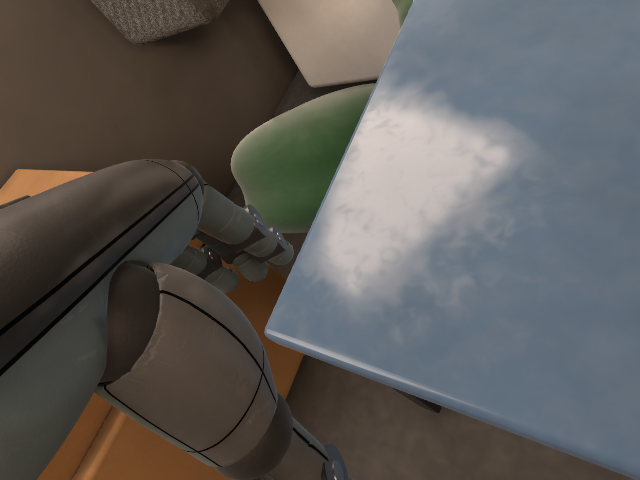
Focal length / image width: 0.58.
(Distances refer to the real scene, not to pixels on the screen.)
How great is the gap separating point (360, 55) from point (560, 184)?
151.5cm

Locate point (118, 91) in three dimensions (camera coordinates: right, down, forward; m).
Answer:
(-0.775, -0.571, 1.463)

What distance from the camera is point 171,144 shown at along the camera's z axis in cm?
166.7

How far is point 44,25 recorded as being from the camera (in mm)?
1252

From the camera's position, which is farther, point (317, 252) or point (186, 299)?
point (317, 252)

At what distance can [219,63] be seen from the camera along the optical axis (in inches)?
71.47

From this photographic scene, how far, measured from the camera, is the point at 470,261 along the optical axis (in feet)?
1.450

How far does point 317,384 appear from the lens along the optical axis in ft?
3.977

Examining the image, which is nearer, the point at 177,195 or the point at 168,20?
the point at 177,195

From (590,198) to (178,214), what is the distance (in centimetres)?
45.4

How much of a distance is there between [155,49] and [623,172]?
5.510 feet

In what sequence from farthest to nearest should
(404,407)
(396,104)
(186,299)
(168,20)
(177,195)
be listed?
(168,20)
(404,407)
(396,104)
(177,195)
(186,299)

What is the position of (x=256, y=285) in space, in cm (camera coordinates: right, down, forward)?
(-17.6, 12.6, 105.3)

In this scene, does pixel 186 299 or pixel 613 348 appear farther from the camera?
pixel 613 348

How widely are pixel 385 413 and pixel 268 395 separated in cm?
108.5

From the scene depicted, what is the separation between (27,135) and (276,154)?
966 mm

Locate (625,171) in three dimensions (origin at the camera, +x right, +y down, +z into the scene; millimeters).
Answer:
(330, -74, 412)

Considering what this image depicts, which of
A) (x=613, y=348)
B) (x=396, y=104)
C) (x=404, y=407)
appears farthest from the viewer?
(x=404, y=407)

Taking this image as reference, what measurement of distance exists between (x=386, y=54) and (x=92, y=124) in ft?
4.030

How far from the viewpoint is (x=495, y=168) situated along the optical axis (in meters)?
0.489

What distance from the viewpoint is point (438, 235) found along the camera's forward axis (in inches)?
18.84

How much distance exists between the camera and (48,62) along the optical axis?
1273 millimetres

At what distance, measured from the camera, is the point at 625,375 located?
0.327 meters
